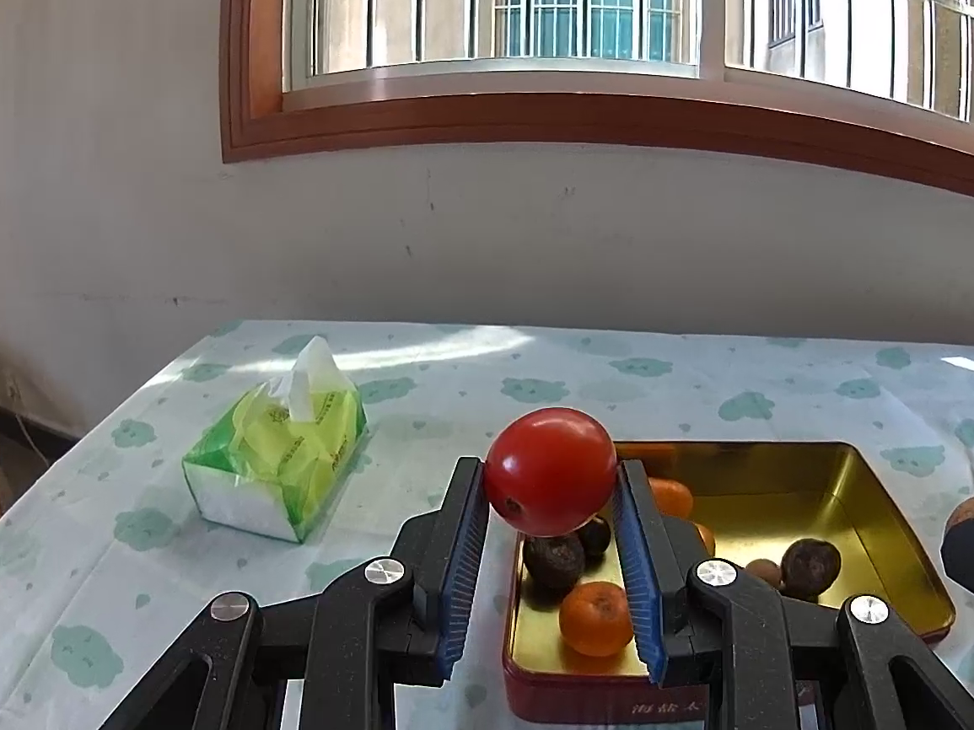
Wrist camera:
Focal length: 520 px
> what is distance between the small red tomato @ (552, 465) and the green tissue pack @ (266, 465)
26.7 cm
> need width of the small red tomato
3.0 cm
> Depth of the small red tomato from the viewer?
10.7 cm
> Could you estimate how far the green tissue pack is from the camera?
29.3 cm
